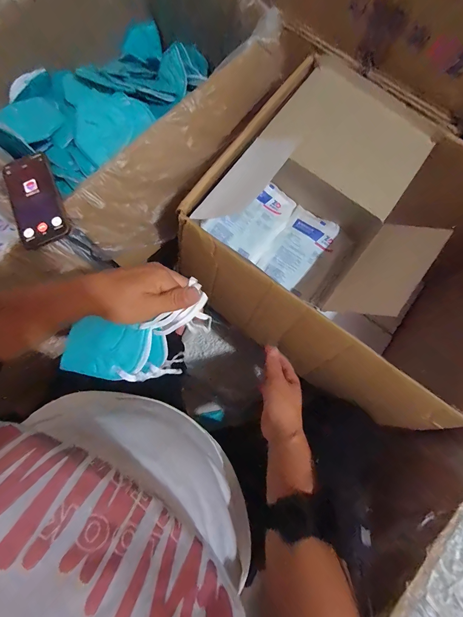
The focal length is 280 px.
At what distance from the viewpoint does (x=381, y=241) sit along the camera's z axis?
448 mm

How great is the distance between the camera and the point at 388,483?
465mm

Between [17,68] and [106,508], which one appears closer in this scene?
[106,508]

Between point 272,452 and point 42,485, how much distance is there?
0.773ft

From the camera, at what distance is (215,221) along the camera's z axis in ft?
1.76

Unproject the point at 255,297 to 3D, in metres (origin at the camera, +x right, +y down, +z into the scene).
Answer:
(0.041, -0.018, 0.480)

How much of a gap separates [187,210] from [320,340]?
1.009 feet

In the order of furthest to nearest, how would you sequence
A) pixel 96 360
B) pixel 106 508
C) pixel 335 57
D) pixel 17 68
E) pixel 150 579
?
pixel 17 68 > pixel 335 57 > pixel 96 360 > pixel 106 508 > pixel 150 579

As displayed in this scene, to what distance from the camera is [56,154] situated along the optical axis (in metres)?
0.56

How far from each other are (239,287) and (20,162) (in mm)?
403

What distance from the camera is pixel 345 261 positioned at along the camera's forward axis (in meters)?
0.56

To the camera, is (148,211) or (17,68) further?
(17,68)

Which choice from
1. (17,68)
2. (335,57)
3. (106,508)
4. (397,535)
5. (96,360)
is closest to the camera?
(106,508)

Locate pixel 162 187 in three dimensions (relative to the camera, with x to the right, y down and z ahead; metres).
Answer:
(-0.130, -0.230, 0.536)

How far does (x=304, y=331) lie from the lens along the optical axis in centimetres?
46.6

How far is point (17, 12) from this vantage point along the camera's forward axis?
54.9cm

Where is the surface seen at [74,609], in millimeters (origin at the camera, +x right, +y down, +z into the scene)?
(-82, 157, 147)

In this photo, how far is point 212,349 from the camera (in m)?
0.91

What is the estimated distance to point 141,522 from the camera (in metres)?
0.20

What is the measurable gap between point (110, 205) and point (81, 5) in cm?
50.2

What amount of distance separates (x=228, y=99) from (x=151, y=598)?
68.8 centimetres

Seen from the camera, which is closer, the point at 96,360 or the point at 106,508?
the point at 106,508

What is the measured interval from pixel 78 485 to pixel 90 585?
58 mm
